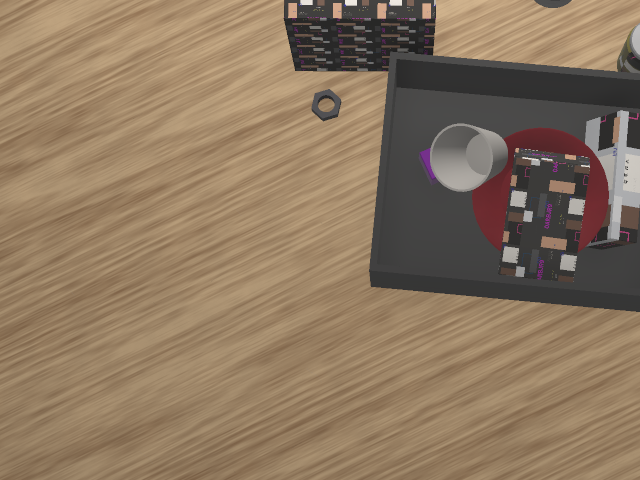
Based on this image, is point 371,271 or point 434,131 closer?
point 371,271

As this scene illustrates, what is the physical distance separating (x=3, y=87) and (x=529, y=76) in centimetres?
76.3

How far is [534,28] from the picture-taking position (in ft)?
9.09

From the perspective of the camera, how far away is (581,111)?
2.75m

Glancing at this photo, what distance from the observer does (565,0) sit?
2.75 m

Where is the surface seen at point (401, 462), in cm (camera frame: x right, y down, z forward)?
(11.4, 31.1, 268.3)

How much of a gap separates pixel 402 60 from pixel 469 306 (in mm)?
368

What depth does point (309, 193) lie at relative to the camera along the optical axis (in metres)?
2.75

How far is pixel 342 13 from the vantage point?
2489 millimetres

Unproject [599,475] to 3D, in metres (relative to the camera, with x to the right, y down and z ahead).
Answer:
(0.388, 0.327, 2.670)

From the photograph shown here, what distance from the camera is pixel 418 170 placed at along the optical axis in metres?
2.74

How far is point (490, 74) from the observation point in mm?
2630

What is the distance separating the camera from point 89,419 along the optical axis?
271.0cm

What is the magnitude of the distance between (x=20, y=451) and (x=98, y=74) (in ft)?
1.81

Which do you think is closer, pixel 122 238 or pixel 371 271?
pixel 371 271

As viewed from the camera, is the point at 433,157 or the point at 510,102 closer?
the point at 433,157

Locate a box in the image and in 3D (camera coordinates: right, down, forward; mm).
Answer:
[621, 175], at (412, -88, 2628)

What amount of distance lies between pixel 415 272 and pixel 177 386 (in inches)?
15.74
